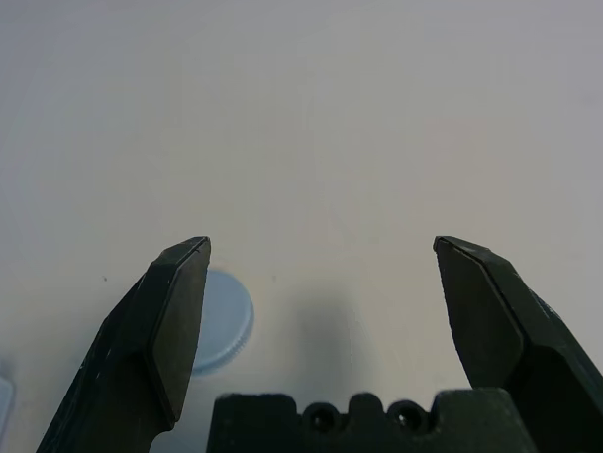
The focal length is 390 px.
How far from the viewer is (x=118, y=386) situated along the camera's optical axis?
0.240 feet

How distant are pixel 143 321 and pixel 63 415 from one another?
22 mm

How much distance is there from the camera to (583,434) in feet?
0.225

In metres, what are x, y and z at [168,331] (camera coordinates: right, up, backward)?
(-0.030, -0.024, -0.088)

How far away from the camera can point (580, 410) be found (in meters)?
0.069

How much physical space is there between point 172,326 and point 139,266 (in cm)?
10.7

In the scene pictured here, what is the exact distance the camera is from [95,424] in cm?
6.5

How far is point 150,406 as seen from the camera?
3.32 inches

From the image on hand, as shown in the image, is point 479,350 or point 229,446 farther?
point 479,350

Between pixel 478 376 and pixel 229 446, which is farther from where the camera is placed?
pixel 478 376

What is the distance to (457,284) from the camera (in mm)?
109

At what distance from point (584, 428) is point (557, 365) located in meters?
0.011

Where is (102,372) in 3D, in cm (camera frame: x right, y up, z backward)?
(-3.7, -2.7, -7.2)

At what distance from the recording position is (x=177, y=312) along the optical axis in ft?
0.312

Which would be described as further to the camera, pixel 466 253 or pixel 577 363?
pixel 466 253

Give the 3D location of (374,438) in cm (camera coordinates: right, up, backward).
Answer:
(1.1, -3.1, -5.7)

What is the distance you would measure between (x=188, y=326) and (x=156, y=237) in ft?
0.336

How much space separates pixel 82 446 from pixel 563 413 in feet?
0.278

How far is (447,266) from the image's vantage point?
115mm

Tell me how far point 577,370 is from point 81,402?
0.089 metres

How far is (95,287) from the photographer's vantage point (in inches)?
7.04
